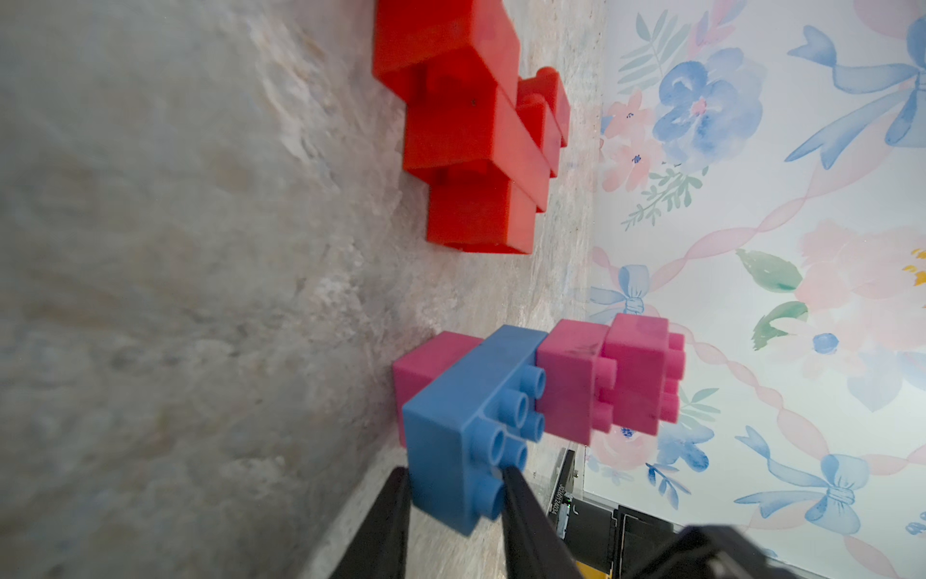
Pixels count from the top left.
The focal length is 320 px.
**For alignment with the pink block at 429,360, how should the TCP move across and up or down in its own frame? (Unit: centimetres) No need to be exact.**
left 1 cm / up 2 cm

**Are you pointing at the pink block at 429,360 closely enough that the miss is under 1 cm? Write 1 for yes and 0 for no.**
0

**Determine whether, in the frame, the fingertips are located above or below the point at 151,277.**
below

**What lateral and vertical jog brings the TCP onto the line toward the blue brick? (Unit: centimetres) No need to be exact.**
right 0 cm / up 3 cm

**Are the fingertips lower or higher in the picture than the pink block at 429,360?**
lower

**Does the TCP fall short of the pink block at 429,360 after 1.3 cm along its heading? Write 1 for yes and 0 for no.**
1

